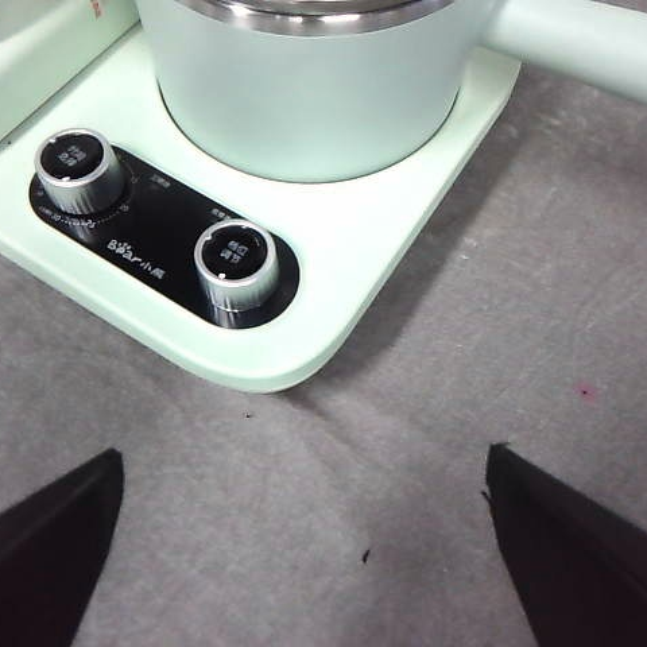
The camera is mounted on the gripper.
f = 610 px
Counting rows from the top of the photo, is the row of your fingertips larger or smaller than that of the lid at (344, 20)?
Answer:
larger
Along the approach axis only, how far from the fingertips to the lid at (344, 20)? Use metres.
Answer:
about 0.126 m
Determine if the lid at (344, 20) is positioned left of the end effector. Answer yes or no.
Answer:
no
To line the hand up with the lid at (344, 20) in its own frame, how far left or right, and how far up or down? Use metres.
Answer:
right by 0.013 m; up by 0.092 m
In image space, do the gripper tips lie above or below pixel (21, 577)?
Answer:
above
